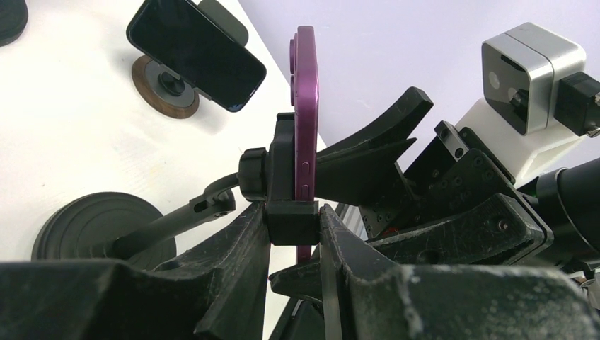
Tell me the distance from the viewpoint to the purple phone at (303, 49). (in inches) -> 5.0 in
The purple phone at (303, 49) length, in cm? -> 7.9 cm
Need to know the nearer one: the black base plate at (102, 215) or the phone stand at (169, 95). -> the black base plate
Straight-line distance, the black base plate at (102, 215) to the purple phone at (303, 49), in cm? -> 24.6 cm
